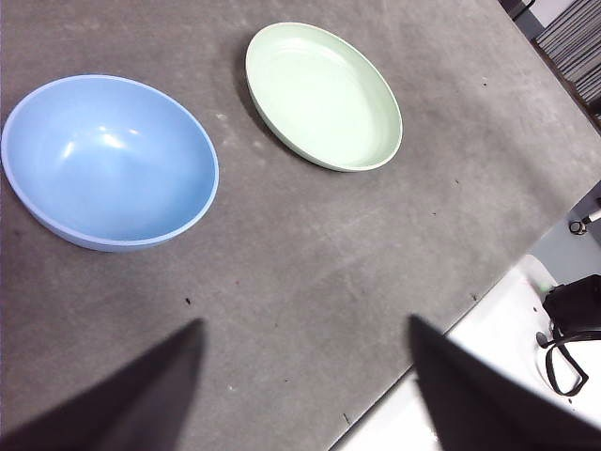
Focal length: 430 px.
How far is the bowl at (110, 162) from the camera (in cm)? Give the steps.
True span ≈ 13.7 cm
Edges: (24, 203), (194, 118)
Apparent span = √((194 − 24)² + (203 − 118)²) = 190 px
Distance = focal length × true span ÷ apparent span = 430 × 13.7 ÷ 190 = 31.0 cm
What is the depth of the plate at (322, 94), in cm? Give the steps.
True span ≈ 19.9 cm
Edges: (257, 32), (387, 163)
Apparent span = √((387 − 257)² + (163 − 32)²) = 185 px
Distance = focal length × true span ÷ apparent span = 430 × 19.9 ÷ 185 = 46.3 cm
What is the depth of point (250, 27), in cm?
49.7
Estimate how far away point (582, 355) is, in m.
0.525
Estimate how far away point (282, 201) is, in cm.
41.0
